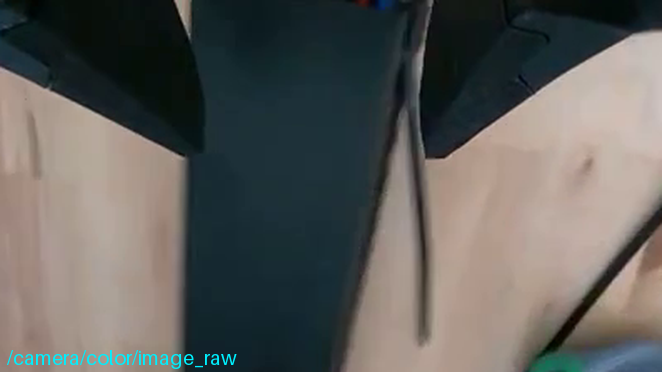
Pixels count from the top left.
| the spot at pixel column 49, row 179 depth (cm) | 23.7 |
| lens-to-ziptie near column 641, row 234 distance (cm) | 19.6 |
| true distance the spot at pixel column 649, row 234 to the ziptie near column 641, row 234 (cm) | 0.3 |
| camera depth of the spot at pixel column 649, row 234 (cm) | 19.5 |
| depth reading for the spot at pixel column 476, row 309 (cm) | 21.8 |
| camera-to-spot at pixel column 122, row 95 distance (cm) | 8.0 |
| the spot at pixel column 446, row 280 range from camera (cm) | 21.6 |
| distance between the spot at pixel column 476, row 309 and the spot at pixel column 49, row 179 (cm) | 19.0 |
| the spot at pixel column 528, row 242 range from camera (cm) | 20.6 |
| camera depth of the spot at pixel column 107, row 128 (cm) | 22.6 |
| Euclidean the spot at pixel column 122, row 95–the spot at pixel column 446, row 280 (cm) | 16.5 |
